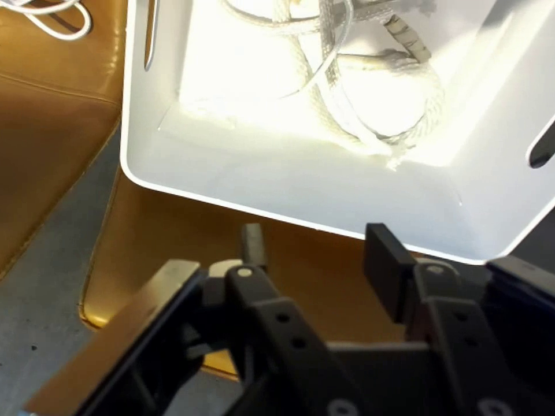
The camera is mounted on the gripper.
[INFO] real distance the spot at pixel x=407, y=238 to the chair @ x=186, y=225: 23 cm
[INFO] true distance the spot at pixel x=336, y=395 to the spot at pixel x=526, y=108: 46 cm
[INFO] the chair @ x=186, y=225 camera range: 47 cm
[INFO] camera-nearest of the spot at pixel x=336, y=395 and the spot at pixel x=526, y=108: the spot at pixel x=336, y=395
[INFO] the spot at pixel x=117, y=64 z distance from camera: 48 cm
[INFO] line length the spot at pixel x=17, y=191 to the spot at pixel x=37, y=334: 17 cm
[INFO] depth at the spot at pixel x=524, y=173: 43 cm
